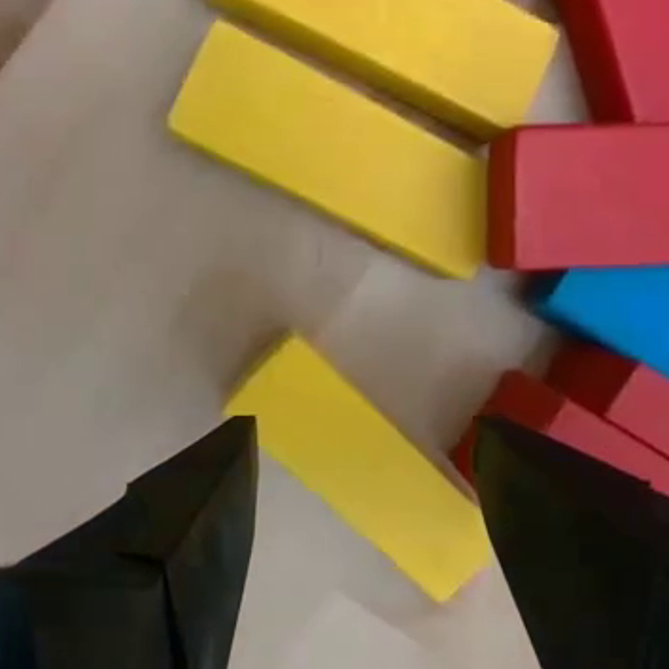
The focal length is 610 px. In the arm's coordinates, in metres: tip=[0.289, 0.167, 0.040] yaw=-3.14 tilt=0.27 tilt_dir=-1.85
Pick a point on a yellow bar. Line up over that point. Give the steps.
Yellow bar: pixel (365, 463)
Going straight down, the gripper lands at: (344, 403)
Offset right in the picture ≈ 0.006 m
Offset up in the picture ≈ -0.015 m
Picture right, in the arm's axes = (cos(yaw), sin(yaw)) = (cos(-3.14), sin(-3.14)) = (-1.000, -0.002)
Picture up, in the arm's axes = (-sin(yaw), cos(yaw)) = (0.002, -1.000)
Move = offset right * picture right + offset up * picture up = 0.006 * (-1.000, -0.002) + (-0.015) * (0.002, -1.000) = (-0.006, 0.015) m
Target = tip + move = (0.289, 0.167) + (-0.006, 0.015) = (0.283, 0.182) m
Distance to move = sqrt((-0.006)^2 + 0.015^2) = 0.016 m
Already lined up (within 0.02 m)? 0.016 < 0.02, so yes
